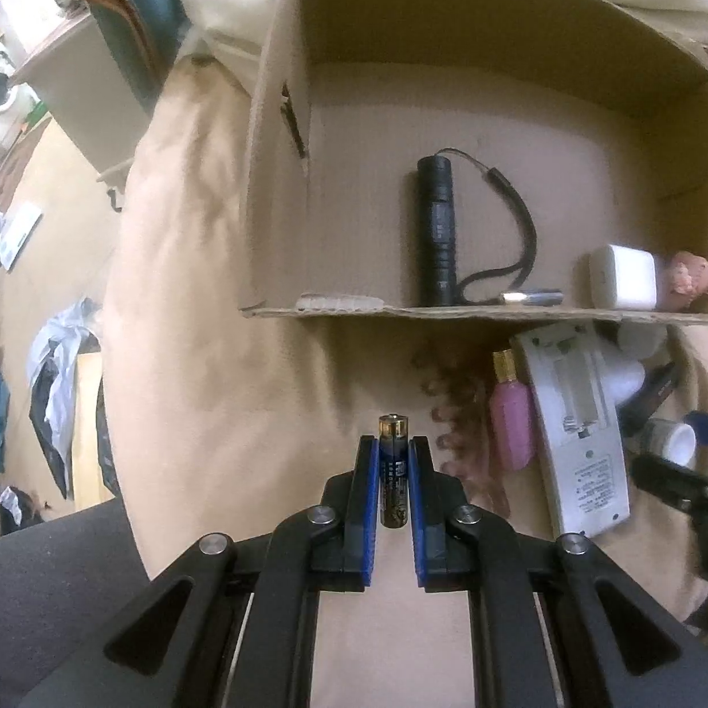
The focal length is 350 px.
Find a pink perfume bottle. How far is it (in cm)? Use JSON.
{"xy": [509, 404], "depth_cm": 16.0}
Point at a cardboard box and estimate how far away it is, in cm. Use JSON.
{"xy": [397, 62], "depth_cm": 18.1}
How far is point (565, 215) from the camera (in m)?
0.202
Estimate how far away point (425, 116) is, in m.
0.188
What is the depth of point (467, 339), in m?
0.188
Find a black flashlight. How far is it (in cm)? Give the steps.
Pixel: (436, 181)
Edges: (419, 231), (455, 230)
Apparent size = sqrt((455 - 419)^2 + (231 - 230)^2) = 36 px
Actual size: about 1.9 cm
Distance from the camera = focal length * actual size / apparent size = 350 * 1.9 / 36 = 18.5 cm
